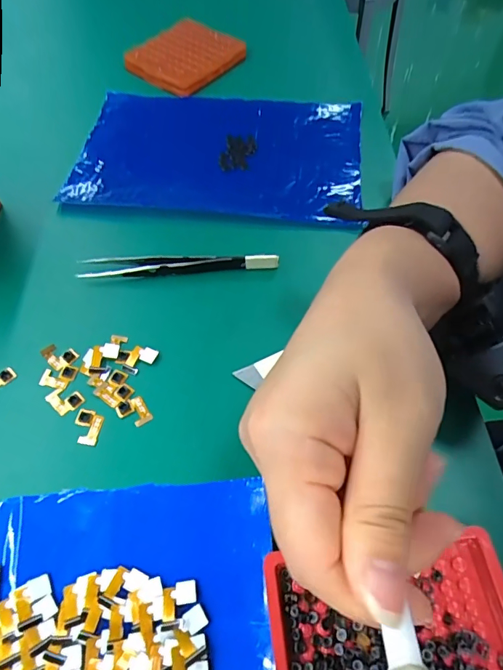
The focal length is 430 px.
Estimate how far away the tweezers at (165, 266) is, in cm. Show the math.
Edges: (77, 273), (278, 264)
True size across the line of sight: about 13.0 cm
Size in pixels = sqrt((278 - 77)^2 + (273 - 264)^2) = 201 px
Depth = focal length * true size / size in pixels = 430 * 13.0 / 201 = 27.8 cm
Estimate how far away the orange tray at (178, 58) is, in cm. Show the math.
Edges: (125, 66), (246, 45)
True size across the line of sight: about 11.7 cm
Size in pixels = sqrt((246 - 125)^2 + (66 - 45)^2) = 123 px
Depth = focal length * true size / size in pixels = 430 * 11.7 / 123 = 40.9 cm
